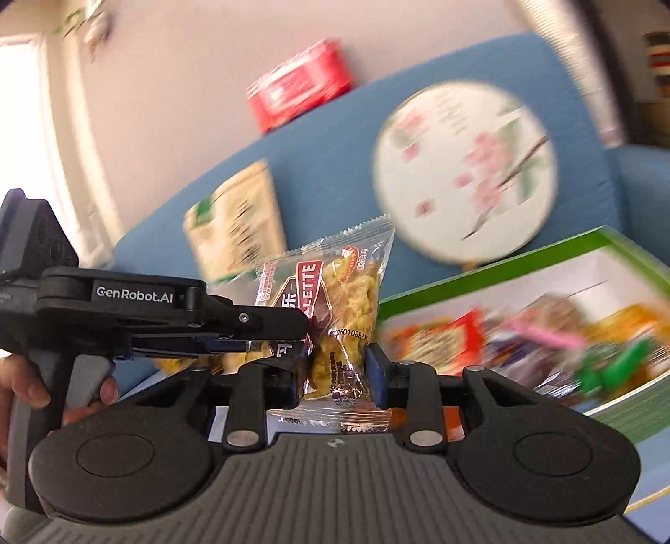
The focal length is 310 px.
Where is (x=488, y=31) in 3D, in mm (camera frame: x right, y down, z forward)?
(221, -360, 319)

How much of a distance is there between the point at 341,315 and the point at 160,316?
0.266 ft

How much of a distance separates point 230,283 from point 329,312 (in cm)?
30.9

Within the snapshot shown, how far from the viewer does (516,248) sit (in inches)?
11.81

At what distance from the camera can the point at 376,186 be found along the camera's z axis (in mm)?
376

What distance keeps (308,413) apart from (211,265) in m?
0.36

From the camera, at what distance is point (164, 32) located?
1.585 feet

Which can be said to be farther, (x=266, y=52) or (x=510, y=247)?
(x=266, y=52)

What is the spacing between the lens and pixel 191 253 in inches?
21.43

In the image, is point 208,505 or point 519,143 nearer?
point 208,505

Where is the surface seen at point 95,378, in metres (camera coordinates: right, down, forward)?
(-0.126, 0.055, 0.117)

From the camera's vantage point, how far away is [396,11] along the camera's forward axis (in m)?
0.35

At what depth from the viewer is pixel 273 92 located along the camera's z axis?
0.42m

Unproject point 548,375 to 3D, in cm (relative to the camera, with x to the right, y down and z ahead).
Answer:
(14.1, 7.0, 16.7)

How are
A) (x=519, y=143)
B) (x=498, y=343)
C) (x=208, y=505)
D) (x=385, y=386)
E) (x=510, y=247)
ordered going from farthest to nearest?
(x=510, y=247)
(x=519, y=143)
(x=498, y=343)
(x=385, y=386)
(x=208, y=505)

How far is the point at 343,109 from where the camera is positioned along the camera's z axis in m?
0.39

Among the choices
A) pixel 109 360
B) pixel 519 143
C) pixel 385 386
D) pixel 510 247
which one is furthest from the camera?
pixel 510 247

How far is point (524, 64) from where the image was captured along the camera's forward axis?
0.27 m

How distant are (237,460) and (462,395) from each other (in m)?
0.07

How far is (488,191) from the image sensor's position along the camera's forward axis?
29.7 cm

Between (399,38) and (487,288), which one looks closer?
(487,288)

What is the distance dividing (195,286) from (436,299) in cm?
27.3

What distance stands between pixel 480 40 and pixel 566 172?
0.25 m
